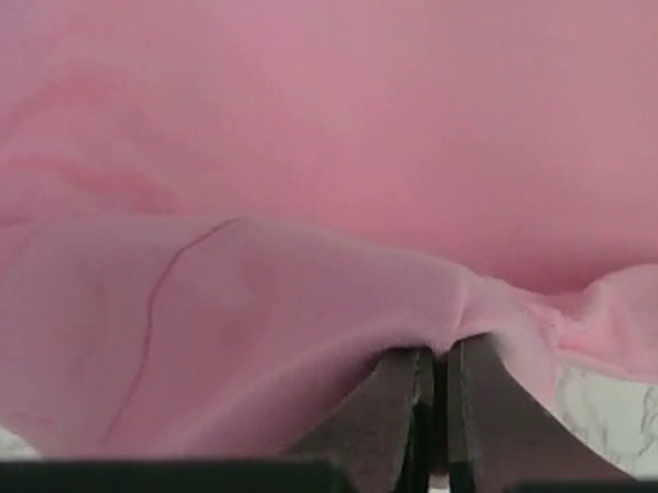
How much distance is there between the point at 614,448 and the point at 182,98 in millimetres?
335

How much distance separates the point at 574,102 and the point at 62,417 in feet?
1.273

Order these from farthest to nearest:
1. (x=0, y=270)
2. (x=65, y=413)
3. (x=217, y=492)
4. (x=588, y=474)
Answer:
(x=0, y=270)
(x=65, y=413)
(x=588, y=474)
(x=217, y=492)

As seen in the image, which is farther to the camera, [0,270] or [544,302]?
[544,302]

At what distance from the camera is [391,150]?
441 millimetres

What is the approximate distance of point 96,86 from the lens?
0.374 meters

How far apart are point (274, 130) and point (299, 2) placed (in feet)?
0.272

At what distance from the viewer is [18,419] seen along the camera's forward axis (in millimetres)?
307

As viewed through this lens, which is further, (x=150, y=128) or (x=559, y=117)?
(x=559, y=117)

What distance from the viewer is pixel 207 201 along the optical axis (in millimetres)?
386

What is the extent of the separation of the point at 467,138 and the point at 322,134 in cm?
10.0

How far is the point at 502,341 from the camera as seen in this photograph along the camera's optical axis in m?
0.131

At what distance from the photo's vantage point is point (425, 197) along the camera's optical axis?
443 millimetres

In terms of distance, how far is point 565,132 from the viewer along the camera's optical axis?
50.3cm

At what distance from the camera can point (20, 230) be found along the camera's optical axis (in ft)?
1.054

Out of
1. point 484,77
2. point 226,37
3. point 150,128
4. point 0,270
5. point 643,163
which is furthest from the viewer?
point 643,163

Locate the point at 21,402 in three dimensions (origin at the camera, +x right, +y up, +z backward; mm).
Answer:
(-113, -58, -300)

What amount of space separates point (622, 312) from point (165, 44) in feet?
0.949

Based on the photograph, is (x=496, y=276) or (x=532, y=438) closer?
(x=532, y=438)

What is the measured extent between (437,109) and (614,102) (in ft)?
0.535

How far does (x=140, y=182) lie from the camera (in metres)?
0.372

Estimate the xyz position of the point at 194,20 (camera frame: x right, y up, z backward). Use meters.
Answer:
(-0.070, 0.119, -0.408)

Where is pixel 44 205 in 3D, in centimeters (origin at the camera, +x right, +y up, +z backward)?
(-12.1, 1.8, -34.5)
